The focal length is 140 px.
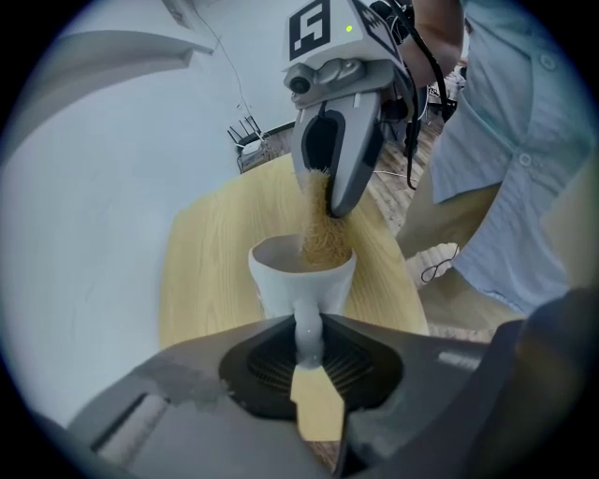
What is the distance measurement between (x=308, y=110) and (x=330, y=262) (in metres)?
0.15

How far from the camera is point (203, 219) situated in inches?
14.82

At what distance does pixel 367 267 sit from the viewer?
189 millimetres

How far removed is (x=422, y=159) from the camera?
1029mm

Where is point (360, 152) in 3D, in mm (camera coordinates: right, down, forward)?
(40, -61, 85)

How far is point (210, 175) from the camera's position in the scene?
75.6 centimetres

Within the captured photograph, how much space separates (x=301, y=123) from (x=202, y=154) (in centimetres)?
95.3

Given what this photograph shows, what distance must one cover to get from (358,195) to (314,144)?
69 millimetres

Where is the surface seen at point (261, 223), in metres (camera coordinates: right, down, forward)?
(-0.089, -0.037, 0.296)

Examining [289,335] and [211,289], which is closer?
[289,335]

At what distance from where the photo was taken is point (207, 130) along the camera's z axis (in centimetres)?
76.0

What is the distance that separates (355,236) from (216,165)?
1.08m

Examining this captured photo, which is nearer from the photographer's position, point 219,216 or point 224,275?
point 224,275

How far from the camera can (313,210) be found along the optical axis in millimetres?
111

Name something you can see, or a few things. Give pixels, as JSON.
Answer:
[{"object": "cup", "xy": [301, 273]}]

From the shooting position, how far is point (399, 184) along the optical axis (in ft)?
3.20

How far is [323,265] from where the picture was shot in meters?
0.13

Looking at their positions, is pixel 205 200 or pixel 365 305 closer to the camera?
pixel 365 305
